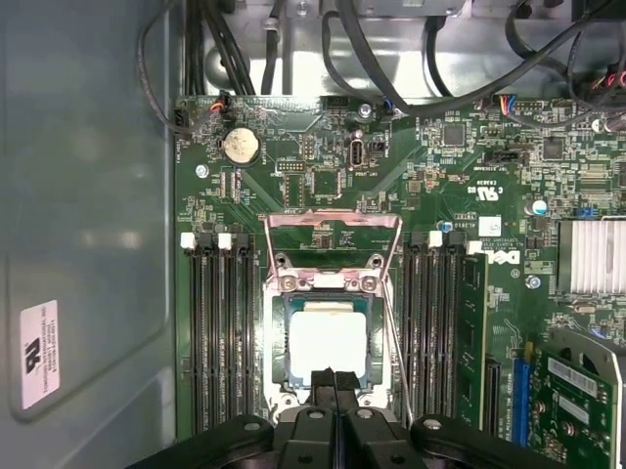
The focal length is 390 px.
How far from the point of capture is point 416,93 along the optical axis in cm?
23.7

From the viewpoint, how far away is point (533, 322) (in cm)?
22.9

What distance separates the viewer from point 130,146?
17.7cm

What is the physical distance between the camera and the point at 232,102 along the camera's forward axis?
22.5 cm

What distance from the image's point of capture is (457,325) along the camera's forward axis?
227 millimetres

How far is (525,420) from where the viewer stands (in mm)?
221

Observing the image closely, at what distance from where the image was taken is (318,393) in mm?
141

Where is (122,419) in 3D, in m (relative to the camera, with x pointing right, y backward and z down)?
(-0.088, -0.177, 0.083)

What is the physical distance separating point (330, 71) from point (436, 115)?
6.8cm

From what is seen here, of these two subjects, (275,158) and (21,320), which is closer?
(21,320)

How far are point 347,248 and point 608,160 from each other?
162mm

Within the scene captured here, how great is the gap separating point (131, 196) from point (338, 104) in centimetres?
12.3

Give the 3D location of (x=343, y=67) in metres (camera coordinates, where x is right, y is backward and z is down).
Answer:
(0.019, -0.238, -0.106)

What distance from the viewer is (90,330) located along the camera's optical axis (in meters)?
0.148

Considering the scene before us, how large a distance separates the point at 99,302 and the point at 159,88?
0.122 metres

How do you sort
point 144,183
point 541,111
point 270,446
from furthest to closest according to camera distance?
1. point 541,111
2. point 144,183
3. point 270,446

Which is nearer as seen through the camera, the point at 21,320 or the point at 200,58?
the point at 21,320

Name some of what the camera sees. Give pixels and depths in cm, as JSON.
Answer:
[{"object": "open socket", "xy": [279, 337], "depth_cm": 23.0}, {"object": "cpu", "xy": [330, 340], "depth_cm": 22.3}]
